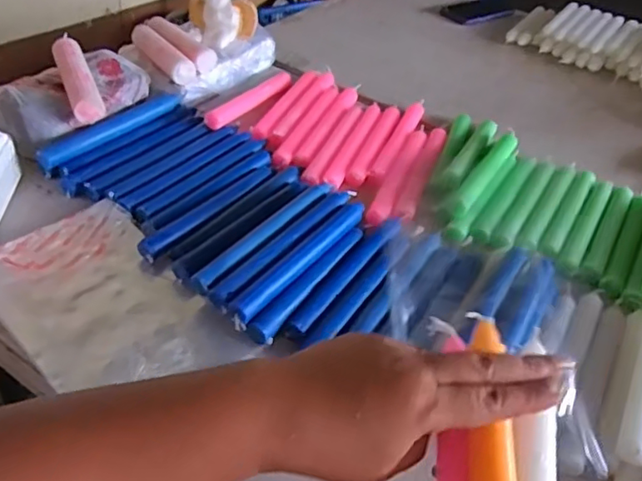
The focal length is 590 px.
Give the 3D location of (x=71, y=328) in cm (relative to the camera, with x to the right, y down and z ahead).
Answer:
(-21.2, 7.5, 48.8)

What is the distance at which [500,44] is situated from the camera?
1.11 meters

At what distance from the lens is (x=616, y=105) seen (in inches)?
39.06

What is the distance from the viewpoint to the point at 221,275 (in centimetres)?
51.7

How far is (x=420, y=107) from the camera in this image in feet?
2.79

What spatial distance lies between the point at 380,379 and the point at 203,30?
2.358 feet

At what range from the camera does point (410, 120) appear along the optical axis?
0.82 m

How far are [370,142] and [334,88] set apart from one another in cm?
14.8

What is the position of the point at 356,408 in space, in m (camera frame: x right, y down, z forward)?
(0.017, 0.079, 0.278)

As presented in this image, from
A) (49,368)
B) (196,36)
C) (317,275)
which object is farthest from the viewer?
(196,36)

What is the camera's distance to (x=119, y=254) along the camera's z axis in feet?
1.85

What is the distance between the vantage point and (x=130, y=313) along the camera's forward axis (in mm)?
513

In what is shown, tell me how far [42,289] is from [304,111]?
16.95 inches

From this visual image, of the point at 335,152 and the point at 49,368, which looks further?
the point at 335,152

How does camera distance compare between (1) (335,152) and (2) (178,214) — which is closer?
(2) (178,214)

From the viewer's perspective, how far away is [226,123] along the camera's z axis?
74.1 centimetres

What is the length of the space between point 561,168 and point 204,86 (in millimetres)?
488

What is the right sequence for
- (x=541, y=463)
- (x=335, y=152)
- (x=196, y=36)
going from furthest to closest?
(x=196, y=36), (x=335, y=152), (x=541, y=463)

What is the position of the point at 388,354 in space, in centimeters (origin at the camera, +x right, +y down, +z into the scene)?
(3.4, 5.7, 29.5)

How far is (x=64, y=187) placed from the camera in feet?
2.04

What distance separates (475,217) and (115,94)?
448mm

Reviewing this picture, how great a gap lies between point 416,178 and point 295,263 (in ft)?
0.77
